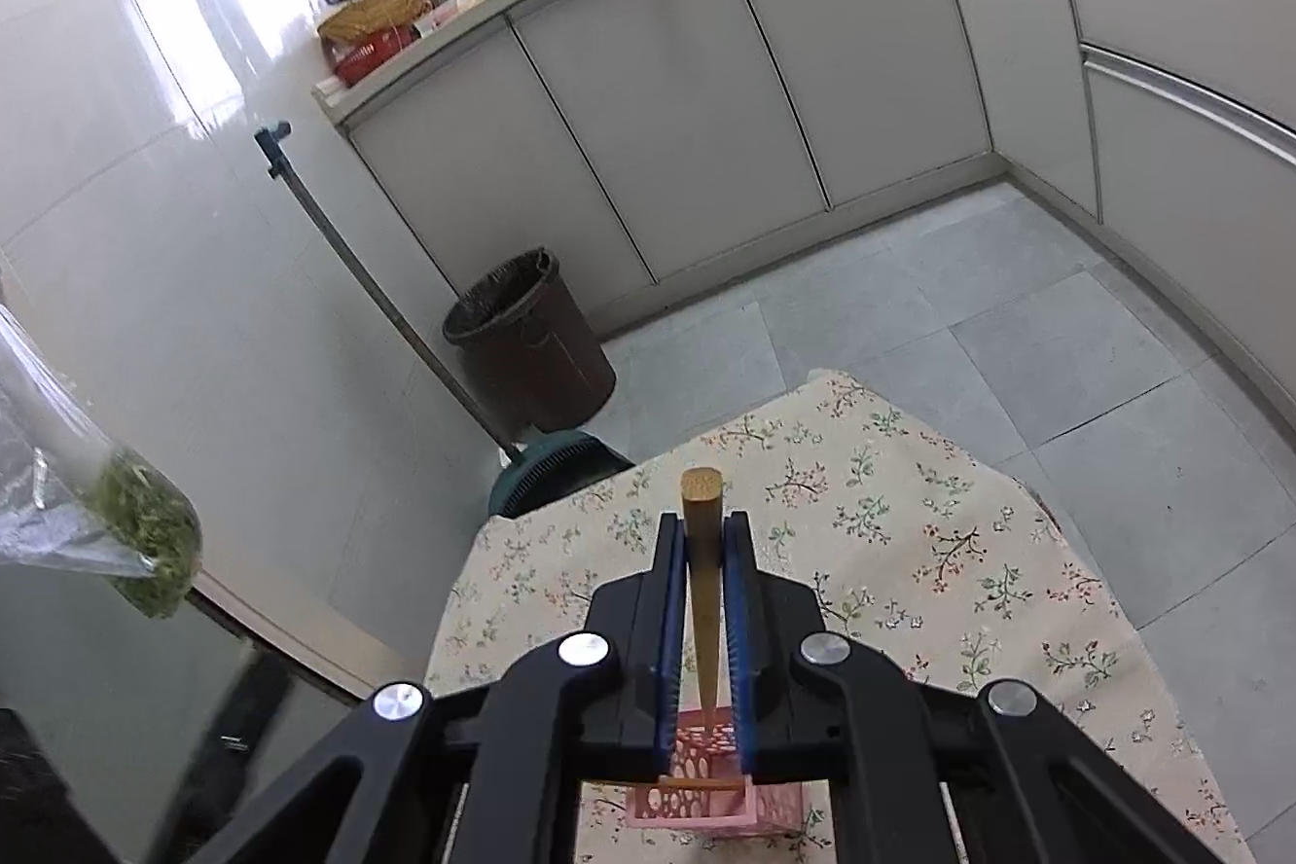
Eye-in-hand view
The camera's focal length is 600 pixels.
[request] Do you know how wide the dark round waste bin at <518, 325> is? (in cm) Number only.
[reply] 23.4
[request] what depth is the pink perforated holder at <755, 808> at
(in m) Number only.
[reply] 0.256
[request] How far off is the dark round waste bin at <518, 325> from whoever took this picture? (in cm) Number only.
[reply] 101.4
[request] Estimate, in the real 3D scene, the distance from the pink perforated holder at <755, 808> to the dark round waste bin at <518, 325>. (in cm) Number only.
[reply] 89.8
